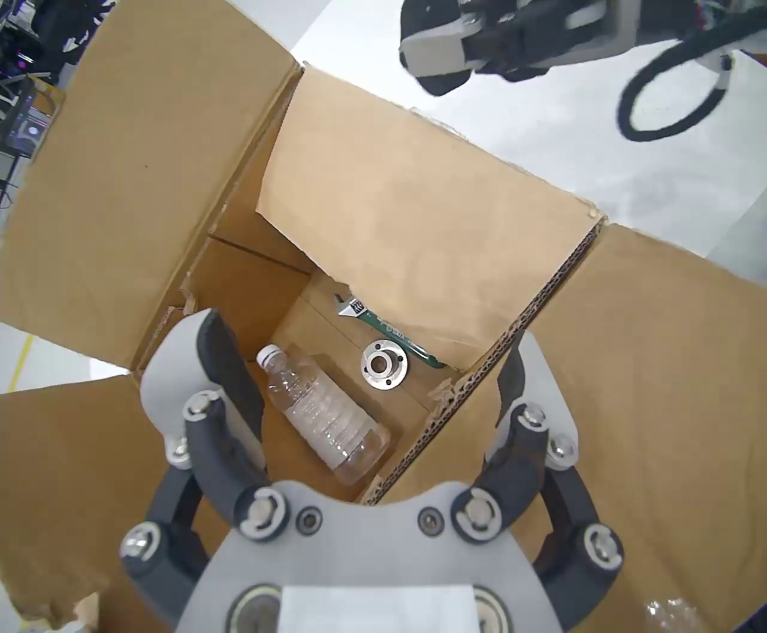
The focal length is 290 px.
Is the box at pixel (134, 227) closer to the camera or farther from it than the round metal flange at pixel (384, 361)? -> closer
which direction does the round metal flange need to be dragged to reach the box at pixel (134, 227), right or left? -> left
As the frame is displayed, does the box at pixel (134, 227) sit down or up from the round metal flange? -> up
